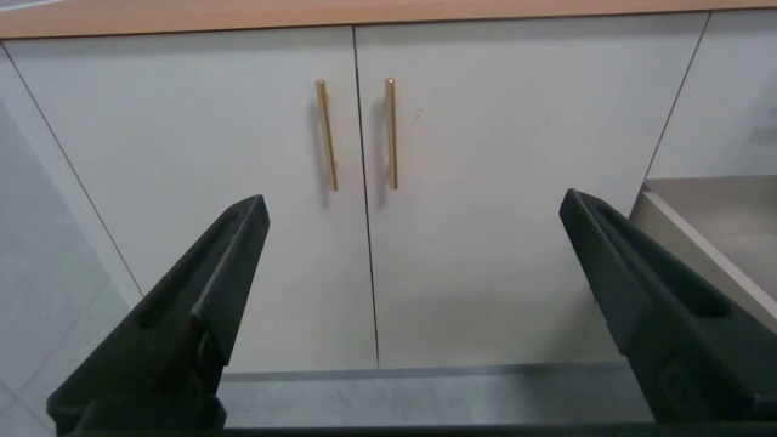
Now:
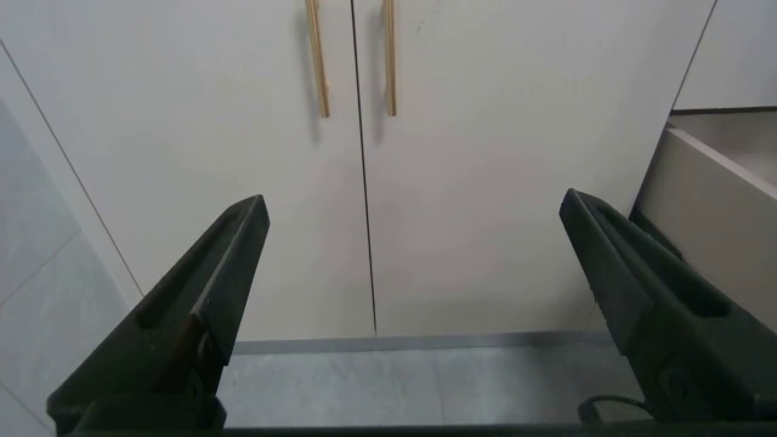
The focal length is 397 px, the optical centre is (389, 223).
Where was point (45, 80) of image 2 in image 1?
[83, 156]
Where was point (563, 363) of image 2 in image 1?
[554, 390]
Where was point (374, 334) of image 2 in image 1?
[377, 365]
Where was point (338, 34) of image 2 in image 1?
[345, 119]
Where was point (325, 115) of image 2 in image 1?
[334, 189]
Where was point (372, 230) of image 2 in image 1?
[375, 277]
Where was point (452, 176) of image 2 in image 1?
[448, 233]
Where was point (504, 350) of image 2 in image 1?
[499, 377]
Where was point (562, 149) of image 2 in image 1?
[548, 210]
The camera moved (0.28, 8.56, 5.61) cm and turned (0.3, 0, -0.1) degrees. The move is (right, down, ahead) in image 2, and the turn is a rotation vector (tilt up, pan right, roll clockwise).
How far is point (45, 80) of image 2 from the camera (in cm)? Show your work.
In image 1: (83, 156)
Lens distortion: small
Corrected for the turn = (83, 156) rotated by (-0.3, 0, 0.1) degrees = (83, 158)
Disparity in y = 158 - 80 = 78 px
Pixels from centre = 158 - 223 = -65 px
Depth = (focal length × move down - pixels from centre × move ahead) / disparity = (397 × 8.56 - (-65) × 5.61) / 78 = (3398.32 - (-364.65)) / 78 = 3762.97 / 78 = 48.2 cm
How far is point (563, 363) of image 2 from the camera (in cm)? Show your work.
In image 1: (554, 390)
Lens distortion: small
Corrected for the turn = (554, 390) rotated by (-0.3, 0, 0.1) degrees = (554, 393)
Disparity in y = 393 - 363 = 30 px
Pixels from centre = 393 - 223 = 170 px
Depth = (focal length × move down - pixels from centre × move ahead) / disparity = (397 × 8.56 - 170 × 5.61) / 30 = (3398.32 - 953.7) / 30 = 2444.62 / 30 = 81.5 cm
